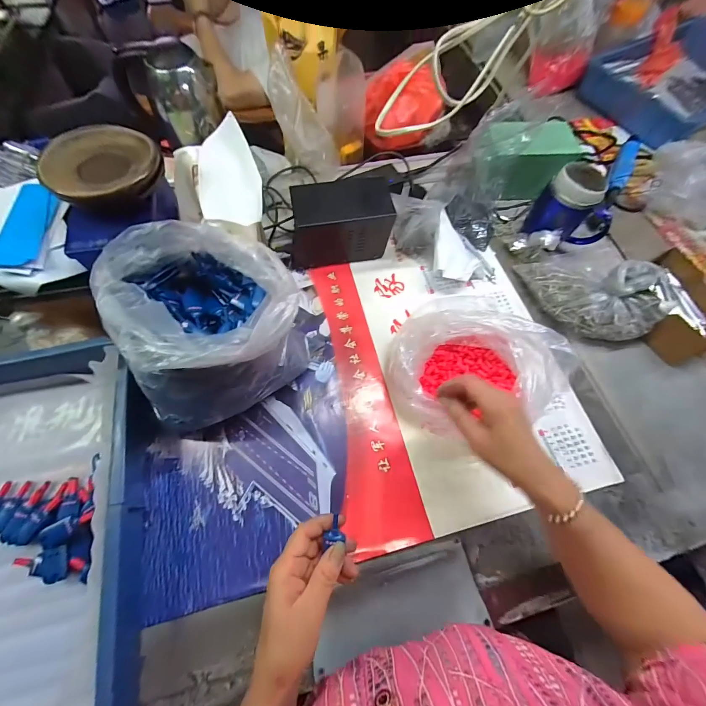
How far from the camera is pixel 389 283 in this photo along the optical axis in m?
0.563

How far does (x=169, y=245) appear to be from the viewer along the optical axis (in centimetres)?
34.9

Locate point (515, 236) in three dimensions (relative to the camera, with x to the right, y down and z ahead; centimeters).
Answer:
(31.6, -22.7, 61.3)

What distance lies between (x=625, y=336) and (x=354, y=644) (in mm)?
578

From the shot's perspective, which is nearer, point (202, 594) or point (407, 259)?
point (202, 594)

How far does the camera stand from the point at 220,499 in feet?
1.345

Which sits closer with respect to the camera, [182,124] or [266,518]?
[266,518]

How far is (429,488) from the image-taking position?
48.5 centimetres

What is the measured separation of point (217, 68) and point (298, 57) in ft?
1.589

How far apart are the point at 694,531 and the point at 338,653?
0.481 m

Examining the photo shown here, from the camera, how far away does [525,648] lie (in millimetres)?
256

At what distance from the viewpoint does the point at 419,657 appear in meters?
0.264

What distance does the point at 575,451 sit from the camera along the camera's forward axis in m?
0.449

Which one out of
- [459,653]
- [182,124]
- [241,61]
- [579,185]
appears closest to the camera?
[459,653]

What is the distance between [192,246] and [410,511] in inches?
16.66

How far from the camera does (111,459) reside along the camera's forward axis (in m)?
0.352

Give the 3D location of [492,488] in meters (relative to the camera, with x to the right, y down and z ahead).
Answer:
(0.198, 0.194, 0.448)

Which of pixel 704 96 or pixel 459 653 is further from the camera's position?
pixel 704 96

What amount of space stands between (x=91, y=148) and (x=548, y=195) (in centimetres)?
65.9

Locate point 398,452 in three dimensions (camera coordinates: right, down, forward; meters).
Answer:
(0.064, 0.141, 0.444)

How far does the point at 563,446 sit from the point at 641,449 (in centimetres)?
11.6

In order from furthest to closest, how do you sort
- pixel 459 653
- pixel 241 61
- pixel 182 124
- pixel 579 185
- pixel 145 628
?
pixel 241 61
pixel 182 124
pixel 579 185
pixel 145 628
pixel 459 653

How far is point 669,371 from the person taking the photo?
512mm
